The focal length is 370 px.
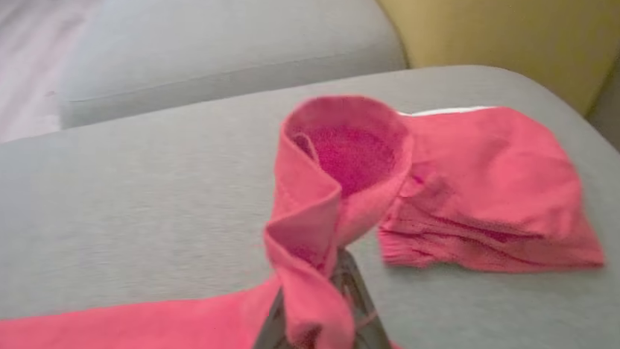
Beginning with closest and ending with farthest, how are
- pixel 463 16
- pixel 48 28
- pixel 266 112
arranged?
pixel 266 112 → pixel 463 16 → pixel 48 28

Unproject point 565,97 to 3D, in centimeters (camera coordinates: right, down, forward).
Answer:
(41.1, -12.4, 59.7)

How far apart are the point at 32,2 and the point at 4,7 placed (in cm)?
17.8

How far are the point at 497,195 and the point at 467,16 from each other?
34.8 centimetres

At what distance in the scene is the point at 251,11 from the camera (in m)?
0.630

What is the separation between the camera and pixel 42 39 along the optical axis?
1692mm

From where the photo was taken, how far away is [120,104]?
1.821 feet

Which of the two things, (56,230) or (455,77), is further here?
(455,77)

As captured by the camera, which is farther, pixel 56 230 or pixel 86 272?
pixel 56 230

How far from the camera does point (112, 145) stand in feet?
1.235

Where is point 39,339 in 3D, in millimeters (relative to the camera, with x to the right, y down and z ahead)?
(-167, 101, 212)

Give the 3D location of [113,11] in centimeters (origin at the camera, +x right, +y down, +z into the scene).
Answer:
(-36.1, -29.7, 72.6)

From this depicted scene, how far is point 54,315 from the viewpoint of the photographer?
0.736 feet

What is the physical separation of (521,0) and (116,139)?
1.652 ft

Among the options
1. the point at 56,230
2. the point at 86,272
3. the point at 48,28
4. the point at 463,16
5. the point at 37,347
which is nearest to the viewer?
the point at 37,347

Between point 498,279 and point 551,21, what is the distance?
431 millimetres

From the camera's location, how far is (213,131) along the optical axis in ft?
1.227

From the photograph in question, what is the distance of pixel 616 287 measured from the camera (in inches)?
8.70

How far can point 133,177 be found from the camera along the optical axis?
329 mm

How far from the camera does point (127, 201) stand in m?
0.305

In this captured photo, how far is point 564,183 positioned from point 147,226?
0.988ft

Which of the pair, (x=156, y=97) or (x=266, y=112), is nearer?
(x=266, y=112)

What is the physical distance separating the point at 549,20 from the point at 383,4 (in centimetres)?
27.9
